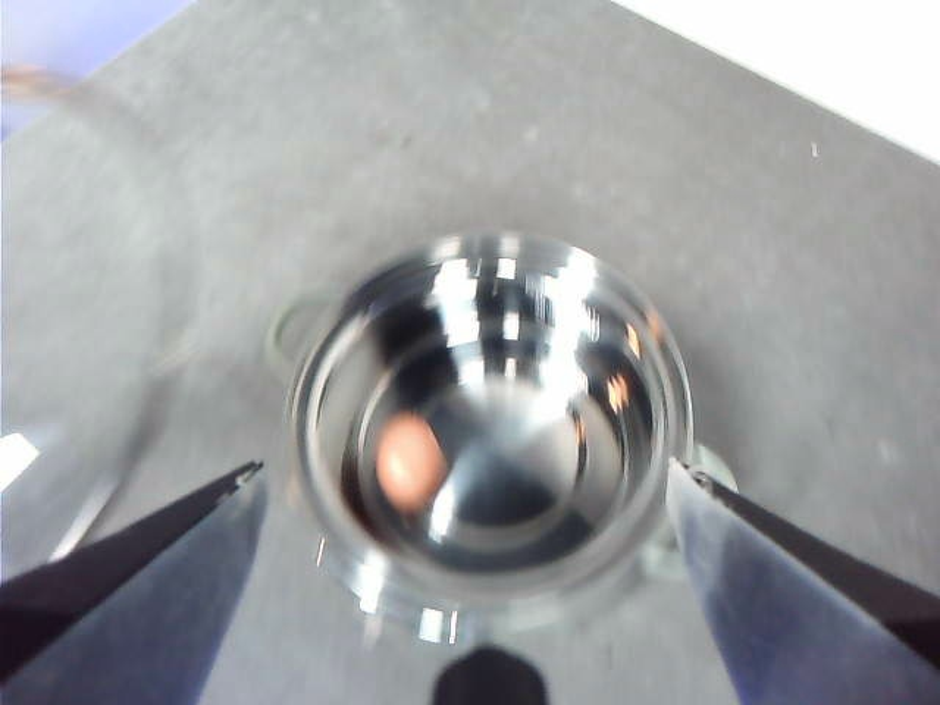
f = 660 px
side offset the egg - 4.7 centimetres to the left
